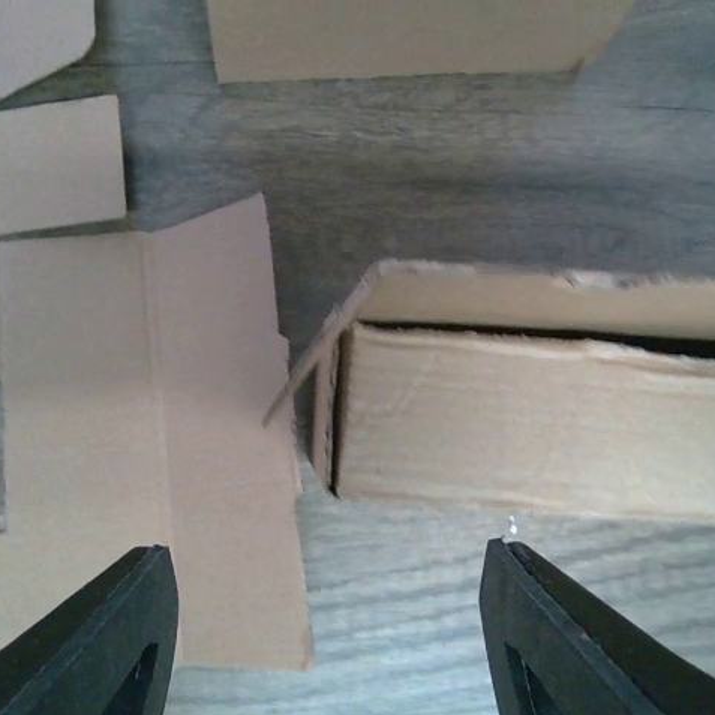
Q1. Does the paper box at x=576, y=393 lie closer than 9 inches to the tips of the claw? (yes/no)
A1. yes

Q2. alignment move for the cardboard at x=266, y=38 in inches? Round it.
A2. 1 to the left, then 4 up

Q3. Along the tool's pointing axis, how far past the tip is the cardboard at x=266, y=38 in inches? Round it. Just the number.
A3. 8

